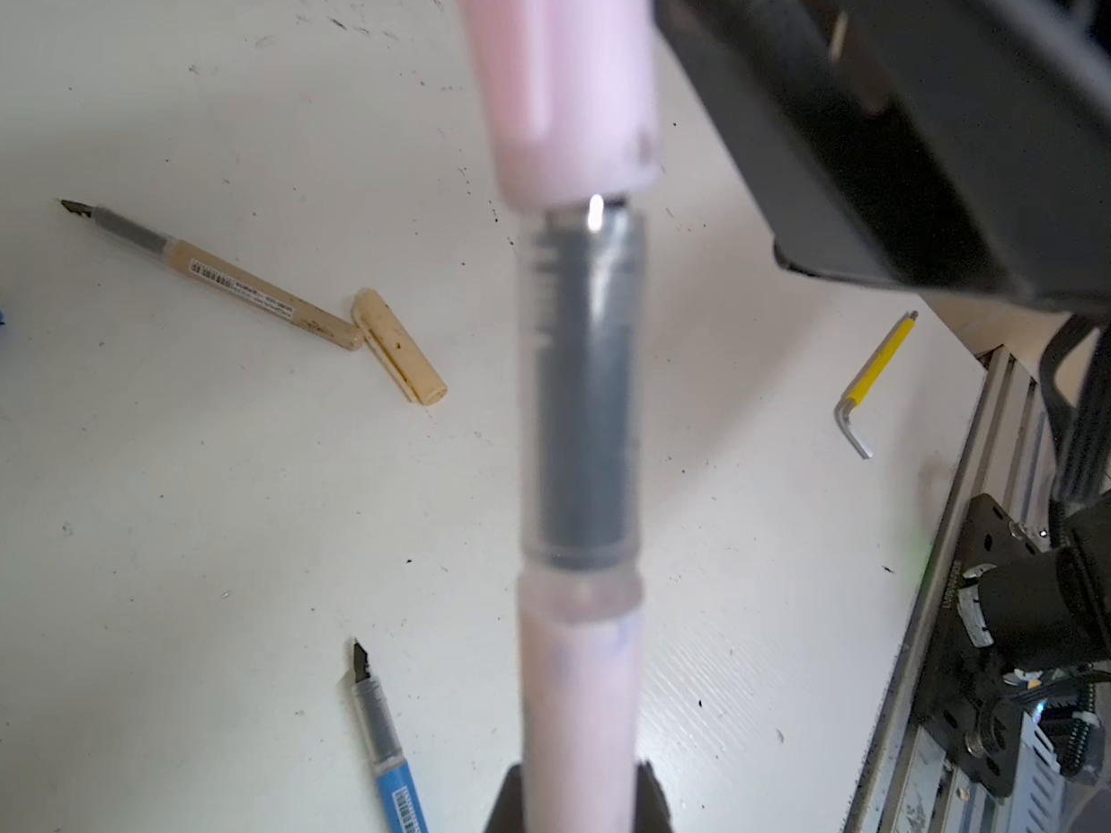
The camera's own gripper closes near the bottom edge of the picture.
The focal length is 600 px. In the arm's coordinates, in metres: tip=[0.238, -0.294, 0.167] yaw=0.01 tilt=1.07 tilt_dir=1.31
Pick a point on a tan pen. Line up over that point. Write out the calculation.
Tan pen: pixel (199, 265)
Where the gripper would land: (388, 827)
Error right in the image ~ -0.109 m
Error up in the image ~ 0.191 m
Image right, in the arm's axes = (cos(yaw), sin(yaw)) = (cos(0.01), sin(0.01)) = (1.000, 0.010)
Image up, in the arm's axes = (-sin(yaw), cos(yaw)) = (-0.010, 1.000)
Move = error right * image right + error up * image up = -0.109 * (1.000, 0.010) + 0.191 * (-0.010, 1.000) = (-0.111, 0.190) m
Target = tip + move = (0.238, -0.294) + (-0.111, 0.190) = (0.127, -0.104) m
Distance to move = sqrt((-0.111)**2 + 0.190**2) = 0.220 m
Already lined up (within 0.02 m)? 0.220 >= 0.02, so no
